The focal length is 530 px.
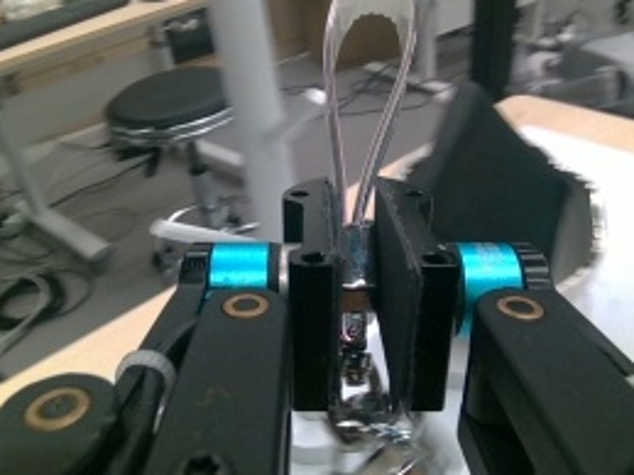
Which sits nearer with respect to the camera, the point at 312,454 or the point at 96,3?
the point at 312,454

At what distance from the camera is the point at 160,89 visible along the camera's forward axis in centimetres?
115.6

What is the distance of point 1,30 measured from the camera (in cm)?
120.9

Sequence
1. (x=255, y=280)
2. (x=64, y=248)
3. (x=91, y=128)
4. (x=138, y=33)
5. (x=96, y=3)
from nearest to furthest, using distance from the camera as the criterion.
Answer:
(x=255, y=280)
(x=96, y=3)
(x=64, y=248)
(x=138, y=33)
(x=91, y=128)

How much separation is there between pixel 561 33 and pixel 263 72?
2865mm

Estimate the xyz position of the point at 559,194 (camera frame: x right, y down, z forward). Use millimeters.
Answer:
(157, -28, 345)

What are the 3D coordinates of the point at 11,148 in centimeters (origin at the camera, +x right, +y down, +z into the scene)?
(-88.2, -25.8, 149.9)

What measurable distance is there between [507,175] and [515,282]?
0.255 m

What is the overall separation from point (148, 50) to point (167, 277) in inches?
34.21

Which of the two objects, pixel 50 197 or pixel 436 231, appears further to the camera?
pixel 50 197

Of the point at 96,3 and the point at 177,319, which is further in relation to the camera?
the point at 96,3

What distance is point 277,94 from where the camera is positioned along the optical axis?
202mm

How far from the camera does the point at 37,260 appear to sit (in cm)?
155.5

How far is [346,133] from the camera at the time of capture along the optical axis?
2053 mm

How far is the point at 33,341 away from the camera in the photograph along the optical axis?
129.8 centimetres

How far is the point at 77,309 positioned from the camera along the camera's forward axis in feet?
4.522

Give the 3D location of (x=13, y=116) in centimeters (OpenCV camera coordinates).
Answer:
(-89.2, -35.6, 152.4)

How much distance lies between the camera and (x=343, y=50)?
8.451 ft

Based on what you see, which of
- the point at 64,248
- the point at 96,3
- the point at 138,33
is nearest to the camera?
the point at 96,3

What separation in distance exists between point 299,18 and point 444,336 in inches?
112.72

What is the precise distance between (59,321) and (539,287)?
1455 millimetres

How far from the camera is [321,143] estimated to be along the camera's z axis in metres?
2.013

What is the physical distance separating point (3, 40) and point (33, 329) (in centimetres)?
69.9
